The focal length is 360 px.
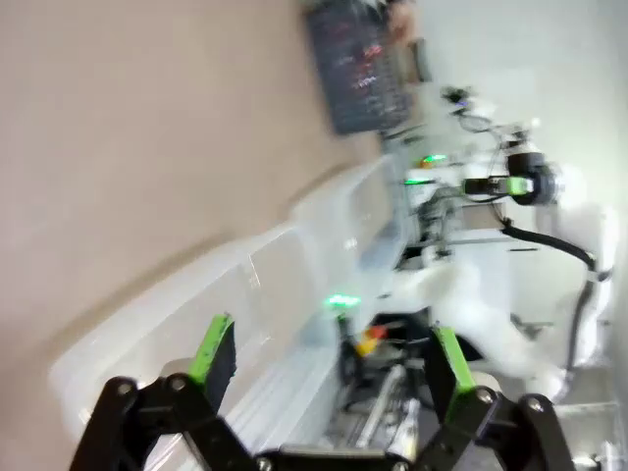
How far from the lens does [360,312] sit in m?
0.926

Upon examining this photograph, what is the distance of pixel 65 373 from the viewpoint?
0.800 ft

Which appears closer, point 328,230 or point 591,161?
point 328,230

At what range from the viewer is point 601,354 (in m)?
2.831

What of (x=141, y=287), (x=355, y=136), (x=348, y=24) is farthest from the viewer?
(x=355, y=136)

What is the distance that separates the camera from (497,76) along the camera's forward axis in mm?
2521

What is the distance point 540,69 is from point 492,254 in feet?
5.972

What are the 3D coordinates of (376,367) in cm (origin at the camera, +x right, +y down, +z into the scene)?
(21.2, 43.2, 114.9)

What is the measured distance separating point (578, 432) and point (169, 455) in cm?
403.4

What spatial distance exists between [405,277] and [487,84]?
252.6 centimetres

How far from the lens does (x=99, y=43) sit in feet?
0.921

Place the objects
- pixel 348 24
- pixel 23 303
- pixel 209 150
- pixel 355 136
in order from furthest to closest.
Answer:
1. pixel 355 136
2. pixel 348 24
3. pixel 209 150
4. pixel 23 303

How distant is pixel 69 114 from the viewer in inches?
10.24

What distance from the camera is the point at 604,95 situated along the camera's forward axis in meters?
2.153

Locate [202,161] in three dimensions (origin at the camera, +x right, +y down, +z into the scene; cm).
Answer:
(-13.7, -9.7, 41.5)

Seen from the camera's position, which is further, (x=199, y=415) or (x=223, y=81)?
(x=223, y=81)

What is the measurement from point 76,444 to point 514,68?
335.0 cm

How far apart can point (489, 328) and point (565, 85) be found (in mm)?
2783

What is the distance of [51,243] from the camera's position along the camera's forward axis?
0.809 feet

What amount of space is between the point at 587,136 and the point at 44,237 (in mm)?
3464

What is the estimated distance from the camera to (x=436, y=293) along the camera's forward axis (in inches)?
33.51

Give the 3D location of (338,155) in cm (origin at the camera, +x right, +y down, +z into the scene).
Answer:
(5.3, -18.6, 76.5)

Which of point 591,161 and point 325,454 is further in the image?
point 591,161
